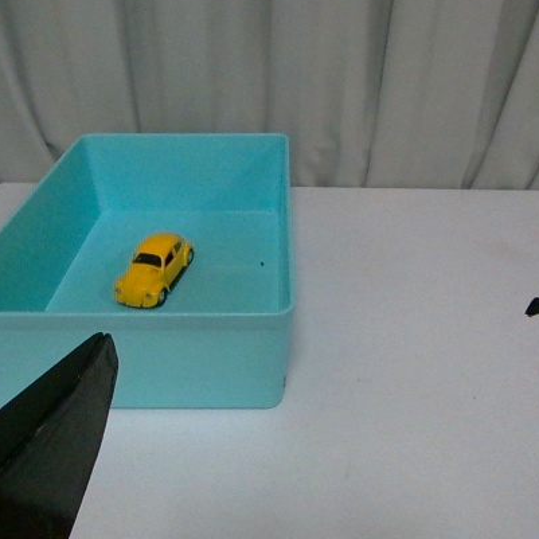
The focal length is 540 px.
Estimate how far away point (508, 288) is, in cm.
53.3
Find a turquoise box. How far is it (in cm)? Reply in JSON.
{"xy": [35, 293], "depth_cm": 47.7}
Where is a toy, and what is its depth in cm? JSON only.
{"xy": [163, 256], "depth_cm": 49.0}
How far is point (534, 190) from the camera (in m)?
0.702
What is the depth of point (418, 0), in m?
0.567
